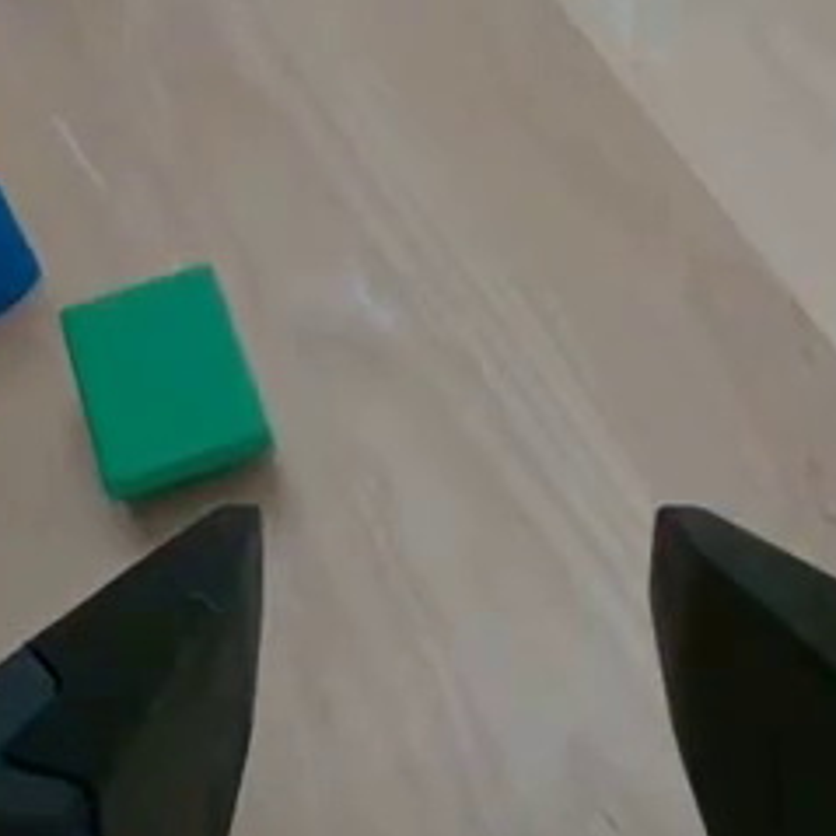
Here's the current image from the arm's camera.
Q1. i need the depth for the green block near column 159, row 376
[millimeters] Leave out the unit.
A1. 200

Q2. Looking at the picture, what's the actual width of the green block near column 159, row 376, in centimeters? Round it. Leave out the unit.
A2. 3

